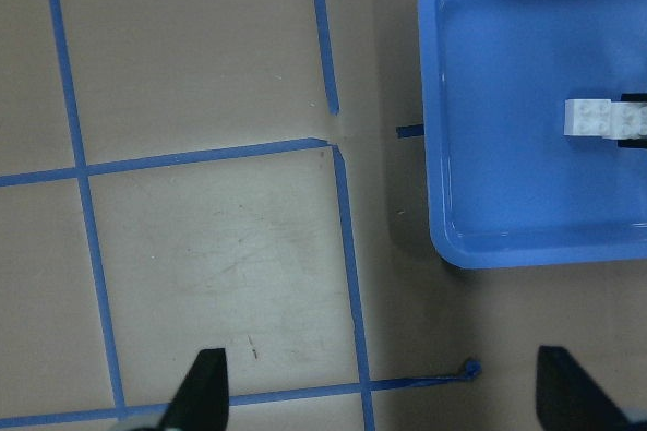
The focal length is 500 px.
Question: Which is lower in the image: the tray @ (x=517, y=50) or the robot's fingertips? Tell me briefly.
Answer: The robot's fingertips are lower in the image.

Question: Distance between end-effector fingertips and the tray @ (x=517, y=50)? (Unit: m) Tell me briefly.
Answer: Straight-line range from the fingertips to the tray: 0.367 meters.

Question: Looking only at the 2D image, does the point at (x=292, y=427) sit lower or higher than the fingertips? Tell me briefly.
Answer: The point at (x=292, y=427) is lower in the 2D image.

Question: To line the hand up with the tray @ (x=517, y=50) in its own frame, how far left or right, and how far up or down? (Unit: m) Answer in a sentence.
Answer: In the tool frame, pointing the fingers straight at the tray @ (x=517, y=50) calls for a shift of 0.143 meters to the right and 0.134 meters up.

